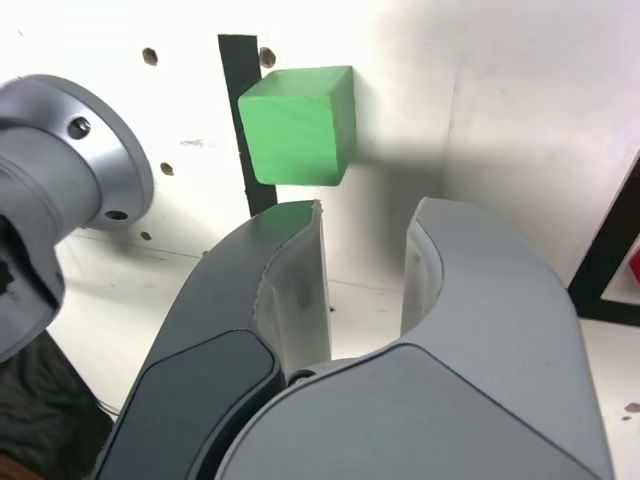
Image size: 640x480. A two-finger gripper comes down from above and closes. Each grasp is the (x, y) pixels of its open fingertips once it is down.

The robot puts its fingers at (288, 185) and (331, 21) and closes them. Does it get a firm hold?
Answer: Yes

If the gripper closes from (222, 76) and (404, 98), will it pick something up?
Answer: Yes

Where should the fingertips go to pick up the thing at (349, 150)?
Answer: [[302, 194], [328, 12]]

